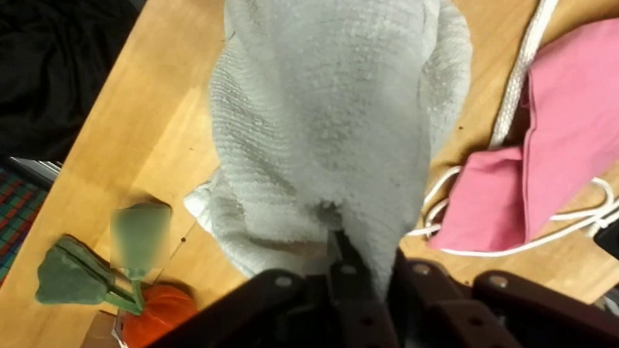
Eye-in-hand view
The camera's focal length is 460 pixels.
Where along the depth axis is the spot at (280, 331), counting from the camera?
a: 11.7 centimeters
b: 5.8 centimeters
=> a
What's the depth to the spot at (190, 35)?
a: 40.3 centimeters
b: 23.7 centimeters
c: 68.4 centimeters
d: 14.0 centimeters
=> a
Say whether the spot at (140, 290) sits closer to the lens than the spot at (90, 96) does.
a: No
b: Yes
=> b
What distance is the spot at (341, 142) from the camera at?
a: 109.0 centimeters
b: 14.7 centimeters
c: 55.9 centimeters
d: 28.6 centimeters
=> b
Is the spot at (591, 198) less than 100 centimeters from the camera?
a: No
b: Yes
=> b
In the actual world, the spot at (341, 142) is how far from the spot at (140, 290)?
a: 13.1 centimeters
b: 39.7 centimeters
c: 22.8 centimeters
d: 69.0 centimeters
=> b
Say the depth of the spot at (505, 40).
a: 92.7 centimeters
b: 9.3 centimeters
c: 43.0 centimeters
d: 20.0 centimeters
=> c
